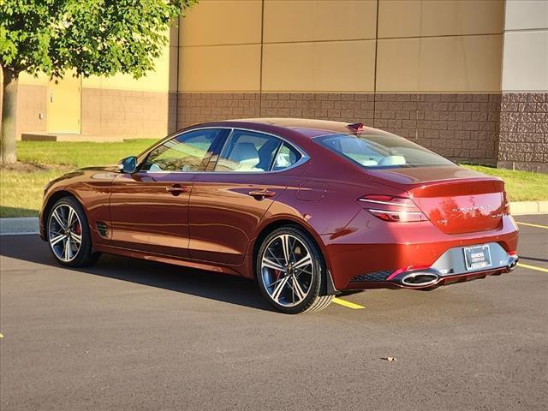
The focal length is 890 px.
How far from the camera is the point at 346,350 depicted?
6.12 m

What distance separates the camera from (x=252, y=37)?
27750 mm

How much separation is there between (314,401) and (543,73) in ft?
58.5

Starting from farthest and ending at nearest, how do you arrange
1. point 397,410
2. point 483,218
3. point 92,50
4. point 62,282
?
point 92,50
point 62,282
point 483,218
point 397,410

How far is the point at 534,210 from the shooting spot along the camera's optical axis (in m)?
15.3

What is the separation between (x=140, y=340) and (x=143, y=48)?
1215 cm

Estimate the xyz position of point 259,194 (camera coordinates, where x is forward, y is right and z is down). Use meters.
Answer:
(7.45, -0.12, -0.09)

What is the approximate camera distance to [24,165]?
17953 millimetres

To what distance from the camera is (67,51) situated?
16453 millimetres

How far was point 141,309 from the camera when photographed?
7.40 m

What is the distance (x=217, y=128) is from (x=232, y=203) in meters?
0.88

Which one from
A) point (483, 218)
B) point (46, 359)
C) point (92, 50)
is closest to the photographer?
point (46, 359)

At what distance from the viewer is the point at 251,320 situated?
7000 mm

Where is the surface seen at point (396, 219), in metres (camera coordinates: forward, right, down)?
(6.68, 0.92, 0.11)

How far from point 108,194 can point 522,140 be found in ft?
49.9

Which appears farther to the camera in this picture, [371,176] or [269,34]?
[269,34]

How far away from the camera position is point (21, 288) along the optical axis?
8.27 meters

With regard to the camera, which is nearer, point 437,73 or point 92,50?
point 92,50

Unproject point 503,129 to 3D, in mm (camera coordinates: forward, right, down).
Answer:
(22109, 5694, -1884)

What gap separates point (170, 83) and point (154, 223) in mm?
22399

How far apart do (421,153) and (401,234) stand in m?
1.34

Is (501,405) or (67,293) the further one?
(67,293)

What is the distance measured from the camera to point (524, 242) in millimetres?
11352
